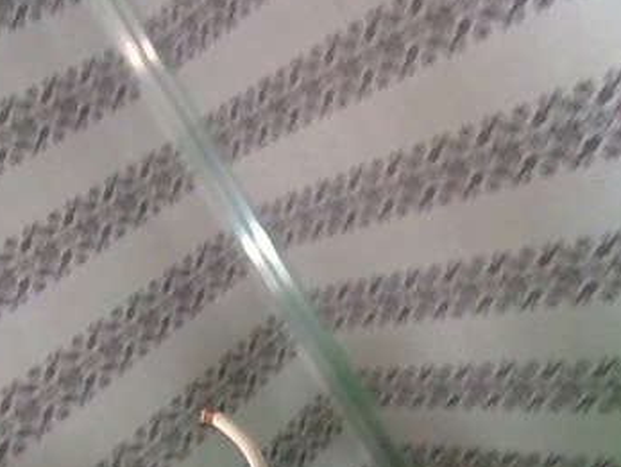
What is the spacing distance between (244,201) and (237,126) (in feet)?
0.35

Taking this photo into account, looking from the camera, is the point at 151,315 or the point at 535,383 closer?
the point at 535,383

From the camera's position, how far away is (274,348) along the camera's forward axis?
0.95 meters

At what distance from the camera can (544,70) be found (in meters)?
0.60

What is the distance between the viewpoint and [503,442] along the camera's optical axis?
2.843 feet

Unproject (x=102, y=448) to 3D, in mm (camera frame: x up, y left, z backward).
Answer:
(-248, 240, -787)

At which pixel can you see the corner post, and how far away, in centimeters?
(228,219), 93.3 centimeters

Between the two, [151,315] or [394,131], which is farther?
[151,315]

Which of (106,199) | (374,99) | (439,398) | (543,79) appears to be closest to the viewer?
(543,79)

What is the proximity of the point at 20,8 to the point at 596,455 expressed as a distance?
32.48 inches

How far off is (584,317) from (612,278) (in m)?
0.06

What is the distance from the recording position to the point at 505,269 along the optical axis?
0.73 m

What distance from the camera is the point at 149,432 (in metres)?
0.82

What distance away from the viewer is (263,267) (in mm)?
950

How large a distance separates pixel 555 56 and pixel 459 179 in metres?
0.16

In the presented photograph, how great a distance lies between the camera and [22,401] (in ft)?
2.42

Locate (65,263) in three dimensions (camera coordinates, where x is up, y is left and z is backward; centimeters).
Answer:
(-3.5, 28.3, -79.5)

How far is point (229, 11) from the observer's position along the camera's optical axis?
30.92 inches
